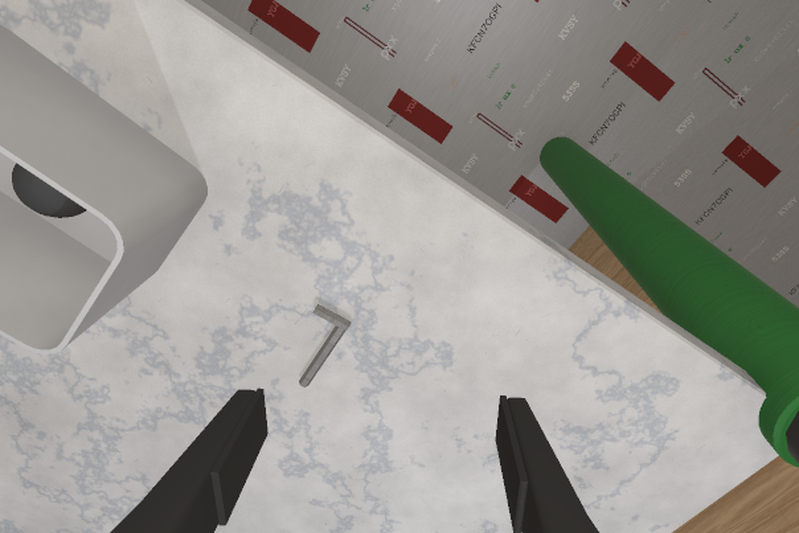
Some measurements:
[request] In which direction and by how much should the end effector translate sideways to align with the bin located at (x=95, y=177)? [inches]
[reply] Around 5.5 in to the left.
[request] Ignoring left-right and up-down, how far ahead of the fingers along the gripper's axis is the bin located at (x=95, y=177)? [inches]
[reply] Estimated 4.2 in.
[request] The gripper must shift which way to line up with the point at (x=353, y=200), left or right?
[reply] My answer: left.
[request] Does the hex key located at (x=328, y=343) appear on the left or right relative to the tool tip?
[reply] Left, that's it.
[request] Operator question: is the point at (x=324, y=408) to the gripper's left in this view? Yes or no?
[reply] Yes.
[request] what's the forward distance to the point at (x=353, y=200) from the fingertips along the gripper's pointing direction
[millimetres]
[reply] Around 174 mm to go.
